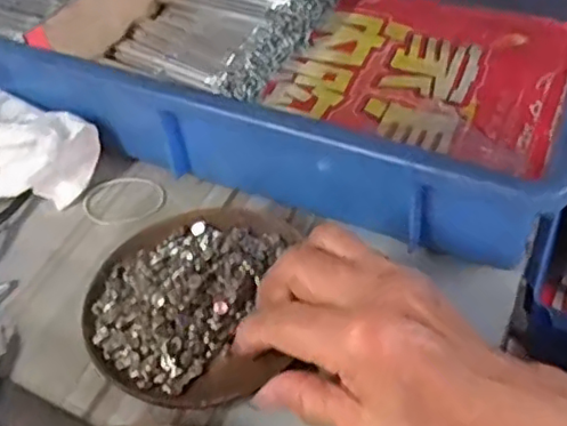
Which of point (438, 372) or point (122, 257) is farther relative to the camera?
point (122, 257)

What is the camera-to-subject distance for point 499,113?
1.466 ft

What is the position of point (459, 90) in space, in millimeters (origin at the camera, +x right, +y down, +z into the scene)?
(122, -85, 471)

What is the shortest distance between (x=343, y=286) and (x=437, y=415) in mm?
62

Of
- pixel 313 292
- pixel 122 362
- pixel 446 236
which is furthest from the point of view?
pixel 446 236

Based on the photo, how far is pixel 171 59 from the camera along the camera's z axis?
462 millimetres

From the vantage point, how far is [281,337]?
288 millimetres

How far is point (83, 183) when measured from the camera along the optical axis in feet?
1.391

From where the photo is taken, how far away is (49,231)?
41.1 centimetres

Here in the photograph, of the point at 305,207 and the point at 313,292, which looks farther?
the point at 305,207

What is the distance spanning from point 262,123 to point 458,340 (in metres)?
0.146

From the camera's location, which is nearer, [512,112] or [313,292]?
[313,292]

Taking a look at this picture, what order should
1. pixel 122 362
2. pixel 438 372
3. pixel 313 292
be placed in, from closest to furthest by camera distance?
1. pixel 438 372
2. pixel 313 292
3. pixel 122 362

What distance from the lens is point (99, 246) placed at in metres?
0.405

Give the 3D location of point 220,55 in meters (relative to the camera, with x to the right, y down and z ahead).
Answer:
(-0.042, -0.105, 0.462)

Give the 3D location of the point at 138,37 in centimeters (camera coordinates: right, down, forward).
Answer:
(-10.0, -12.2, 48.2)

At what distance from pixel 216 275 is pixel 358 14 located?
0.292 m

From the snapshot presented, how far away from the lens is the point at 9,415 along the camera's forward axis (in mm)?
331

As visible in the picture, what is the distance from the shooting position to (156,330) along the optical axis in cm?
33.3

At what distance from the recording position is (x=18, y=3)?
1.505 feet

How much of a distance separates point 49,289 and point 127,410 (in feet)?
0.300

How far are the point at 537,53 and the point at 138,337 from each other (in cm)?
34.6

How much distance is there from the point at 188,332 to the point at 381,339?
10.8 cm
